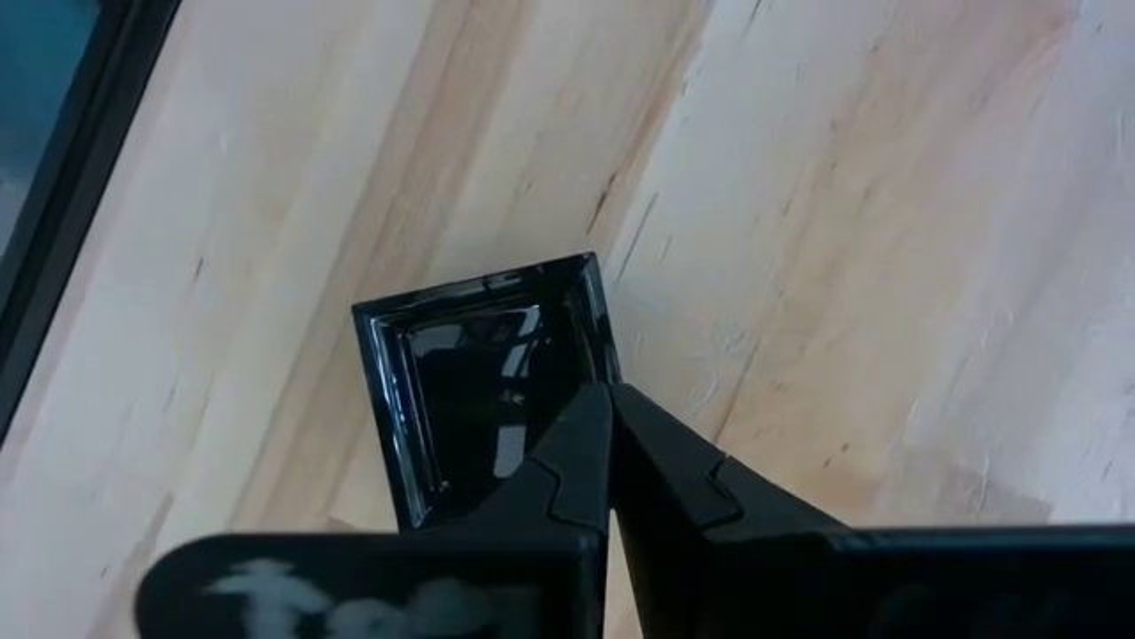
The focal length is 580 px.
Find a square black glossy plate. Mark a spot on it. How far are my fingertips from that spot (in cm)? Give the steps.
Where the fingertips would meet: at (620, 415), depth ≈ 10.9 cm
Square black glossy plate: at (486, 347), depth ≈ 15.0 cm
Forward = object depth - fingertip depth = 15.0 - 10.9 = 4.1 cm
Right of the fingertips ≈ -3.1 cm
Down from the fingertips ≈ -1.1 cm
Straight-line distance = sqrt(forward^2 + right^2 + down^2) = sqrt(4.1^2 + (-3.1)^2 + (-1.1)^2) = 5.3 cm
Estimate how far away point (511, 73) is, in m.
0.16
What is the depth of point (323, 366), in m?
0.16
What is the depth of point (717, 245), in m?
0.15
